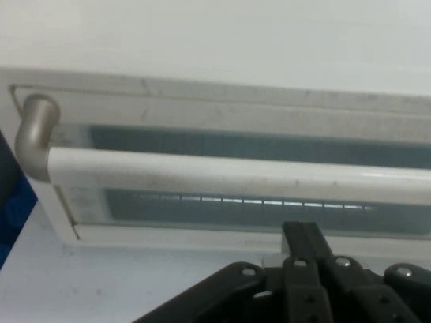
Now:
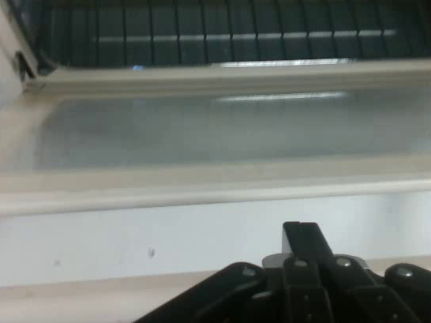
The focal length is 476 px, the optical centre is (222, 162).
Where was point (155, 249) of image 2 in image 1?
out of view
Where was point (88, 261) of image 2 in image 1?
out of view
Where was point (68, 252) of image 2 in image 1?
out of view
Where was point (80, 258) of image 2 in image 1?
out of view
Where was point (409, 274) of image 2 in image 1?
on the gripper
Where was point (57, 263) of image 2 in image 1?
out of view
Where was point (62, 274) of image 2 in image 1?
out of view
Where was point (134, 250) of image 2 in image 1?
out of view
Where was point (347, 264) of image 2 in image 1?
on the gripper
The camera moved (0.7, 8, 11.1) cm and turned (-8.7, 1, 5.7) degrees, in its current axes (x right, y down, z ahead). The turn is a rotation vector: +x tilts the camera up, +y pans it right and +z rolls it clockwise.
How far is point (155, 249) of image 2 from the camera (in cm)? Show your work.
In image 1: out of view, so can't triangulate
Depth by eye: about 41.0 cm
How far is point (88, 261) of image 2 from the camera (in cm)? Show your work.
In image 1: out of view, so can't triangulate
Depth by eye: about 40.2 cm
